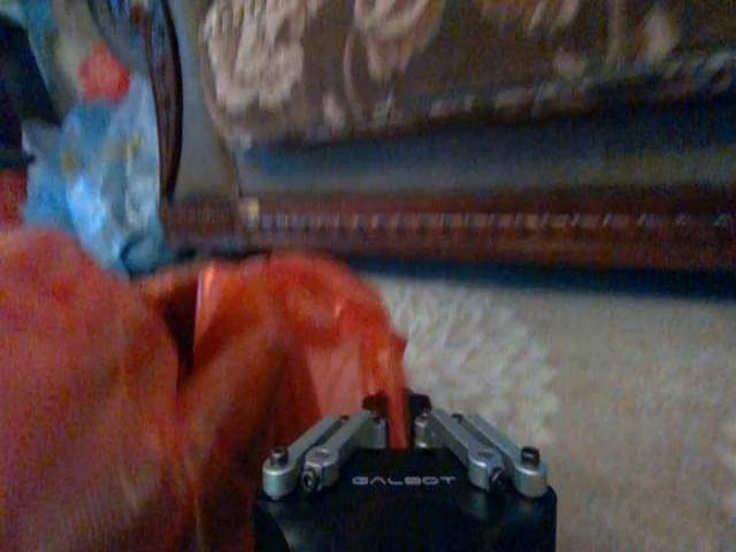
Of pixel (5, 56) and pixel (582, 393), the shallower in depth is pixel (582, 393).
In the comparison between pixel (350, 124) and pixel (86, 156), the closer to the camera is pixel (350, 124).
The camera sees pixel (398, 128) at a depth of 542mm.
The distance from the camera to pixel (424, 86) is 490mm.
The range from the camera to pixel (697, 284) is 597mm.
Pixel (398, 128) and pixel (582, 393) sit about 370mm from each other.
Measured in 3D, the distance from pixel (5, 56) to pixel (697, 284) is 2450mm.
